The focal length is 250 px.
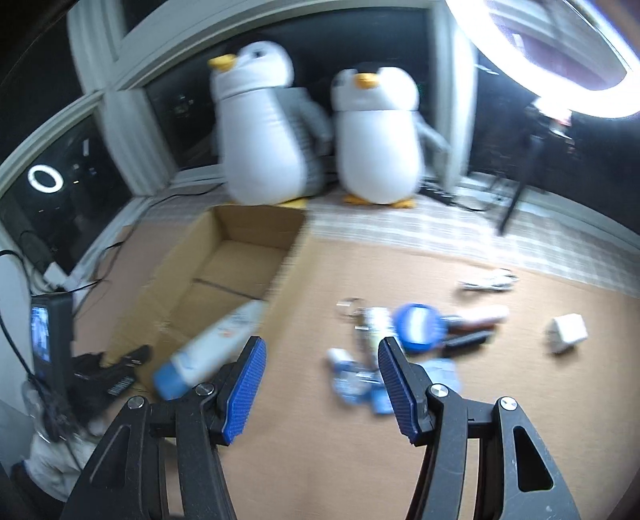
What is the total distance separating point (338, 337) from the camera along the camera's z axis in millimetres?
240

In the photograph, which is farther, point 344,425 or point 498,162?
point 498,162

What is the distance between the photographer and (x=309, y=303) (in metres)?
0.270

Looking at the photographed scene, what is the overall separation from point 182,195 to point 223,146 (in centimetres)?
26.1

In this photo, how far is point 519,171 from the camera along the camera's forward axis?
0.790 feet

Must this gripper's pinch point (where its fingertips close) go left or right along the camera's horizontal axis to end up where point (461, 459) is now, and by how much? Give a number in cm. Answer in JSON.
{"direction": "right", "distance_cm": 3.5}

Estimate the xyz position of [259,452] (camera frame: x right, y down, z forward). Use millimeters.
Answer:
(-56, 157, 177)

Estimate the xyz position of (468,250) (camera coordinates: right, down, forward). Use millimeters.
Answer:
(192, -37, 282)

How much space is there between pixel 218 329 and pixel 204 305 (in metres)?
0.073

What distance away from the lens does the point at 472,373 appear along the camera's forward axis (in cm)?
19.1

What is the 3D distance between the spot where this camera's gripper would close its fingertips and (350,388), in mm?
88

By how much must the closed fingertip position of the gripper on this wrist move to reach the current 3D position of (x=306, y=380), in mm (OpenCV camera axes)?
(-15, 59, 88)

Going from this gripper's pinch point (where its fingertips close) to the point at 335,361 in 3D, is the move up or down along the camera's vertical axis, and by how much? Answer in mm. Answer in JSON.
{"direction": "down", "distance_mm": 39}

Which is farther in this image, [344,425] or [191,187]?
[191,187]

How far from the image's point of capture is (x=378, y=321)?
9.08 inches

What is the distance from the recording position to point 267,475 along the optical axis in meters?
0.163

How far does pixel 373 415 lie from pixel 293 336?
111mm

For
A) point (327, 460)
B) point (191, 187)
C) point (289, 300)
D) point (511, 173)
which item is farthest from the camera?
point (191, 187)

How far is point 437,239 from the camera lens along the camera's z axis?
0.301 meters

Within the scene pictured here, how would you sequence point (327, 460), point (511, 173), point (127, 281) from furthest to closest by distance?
point (127, 281)
point (511, 173)
point (327, 460)

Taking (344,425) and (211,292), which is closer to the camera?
(344,425)

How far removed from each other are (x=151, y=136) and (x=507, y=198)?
0.784m

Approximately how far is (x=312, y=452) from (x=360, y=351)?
0.106 m

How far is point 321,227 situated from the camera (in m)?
0.348

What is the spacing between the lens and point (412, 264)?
0.280 meters

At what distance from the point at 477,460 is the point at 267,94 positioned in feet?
1.552

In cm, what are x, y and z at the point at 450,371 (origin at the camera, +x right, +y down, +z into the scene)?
(11.8, 8.6, 19.4)
